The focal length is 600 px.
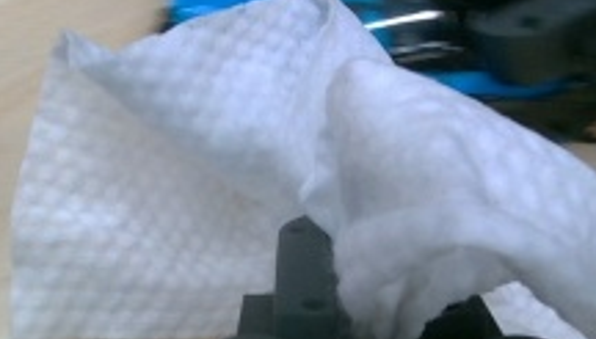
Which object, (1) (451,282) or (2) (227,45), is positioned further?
(2) (227,45)

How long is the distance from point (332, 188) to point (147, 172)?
32 millimetres

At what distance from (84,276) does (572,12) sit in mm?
105

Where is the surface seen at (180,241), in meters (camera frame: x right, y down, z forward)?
(-0.019, 0.012, 0.099)

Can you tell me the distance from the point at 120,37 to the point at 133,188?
0.249ft

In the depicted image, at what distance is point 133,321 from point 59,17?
0.309 feet

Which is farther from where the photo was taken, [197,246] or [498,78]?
[498,78]

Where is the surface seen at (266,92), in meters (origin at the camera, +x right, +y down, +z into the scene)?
(-0.005, -0.012, 0.093)

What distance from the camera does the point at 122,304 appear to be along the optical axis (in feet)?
0.323

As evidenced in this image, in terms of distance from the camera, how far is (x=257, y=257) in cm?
10.1

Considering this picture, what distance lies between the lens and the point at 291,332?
0.224 ft

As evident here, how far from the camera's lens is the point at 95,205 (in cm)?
9.6

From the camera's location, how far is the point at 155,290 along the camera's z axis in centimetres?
9.9

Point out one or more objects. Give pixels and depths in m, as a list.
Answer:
- white wet wipe (266, 155): 0.091 m
- car (431, 1): 0.146 m

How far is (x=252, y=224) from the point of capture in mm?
101

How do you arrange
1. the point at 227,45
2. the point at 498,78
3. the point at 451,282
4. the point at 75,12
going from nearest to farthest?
the point at 451,282
the point at 227,45
the point at 498,78
the point at 75,12

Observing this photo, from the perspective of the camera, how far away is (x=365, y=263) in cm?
7.5

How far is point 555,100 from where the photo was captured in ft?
0.497
